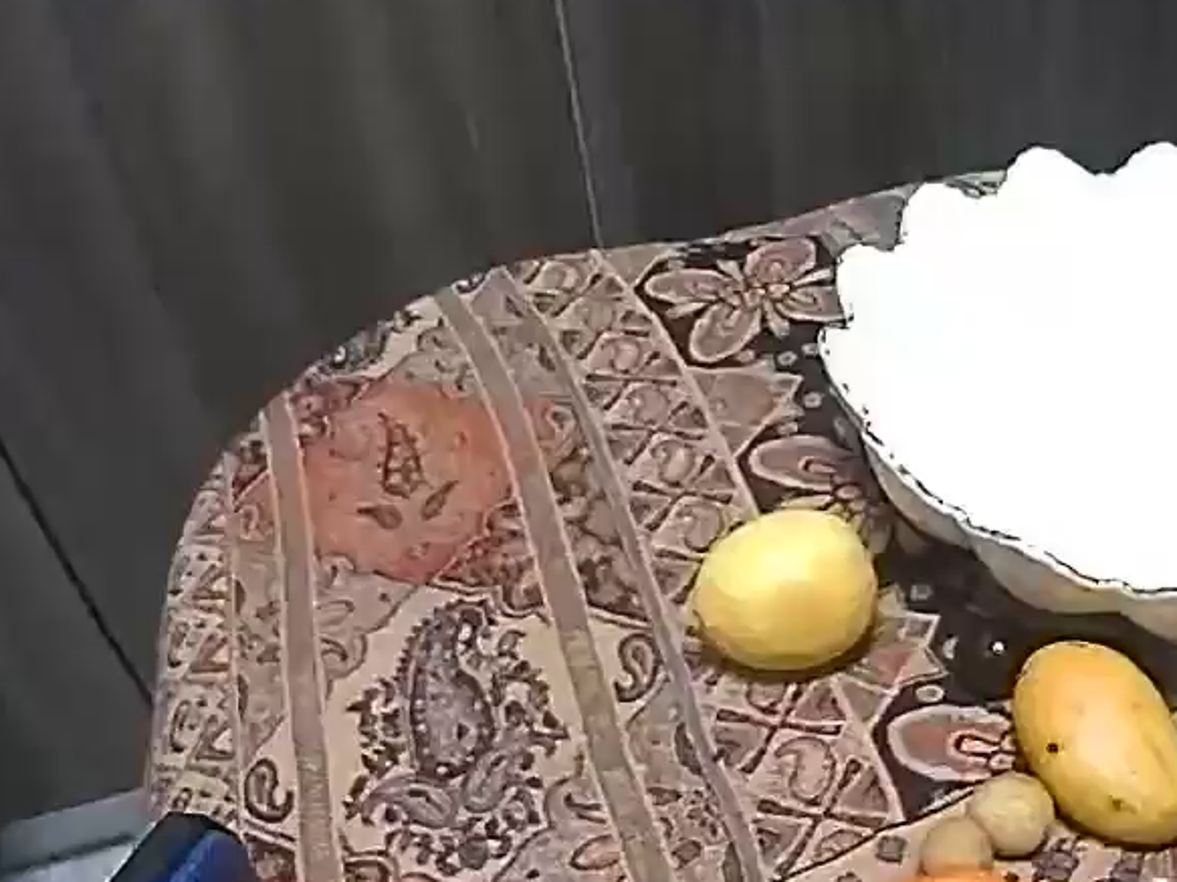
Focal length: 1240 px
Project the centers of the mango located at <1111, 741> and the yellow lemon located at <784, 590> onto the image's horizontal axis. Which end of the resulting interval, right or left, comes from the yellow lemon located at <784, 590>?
Left

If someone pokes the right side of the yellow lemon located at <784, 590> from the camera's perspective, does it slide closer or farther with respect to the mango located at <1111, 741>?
Farther

